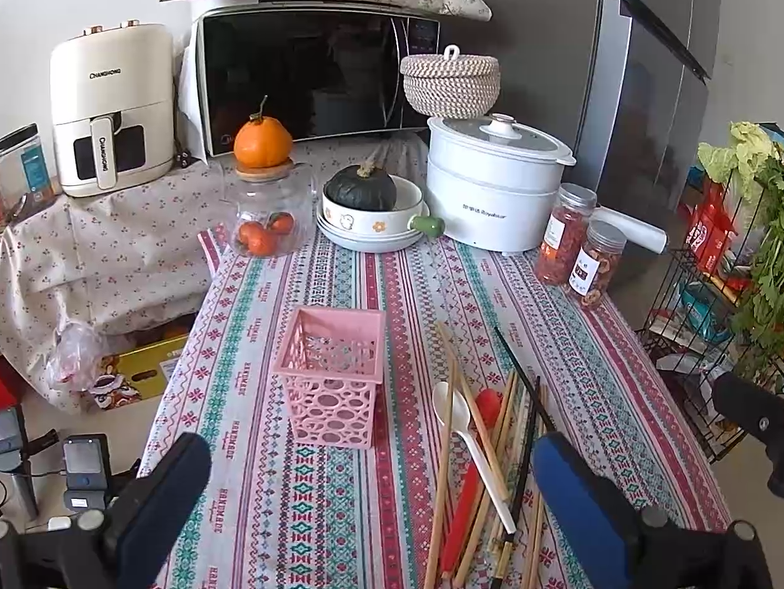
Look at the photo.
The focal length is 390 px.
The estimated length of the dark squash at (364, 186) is 0.103m.
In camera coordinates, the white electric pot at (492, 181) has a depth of 0.488m.
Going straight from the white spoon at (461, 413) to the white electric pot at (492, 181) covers 0.325m.
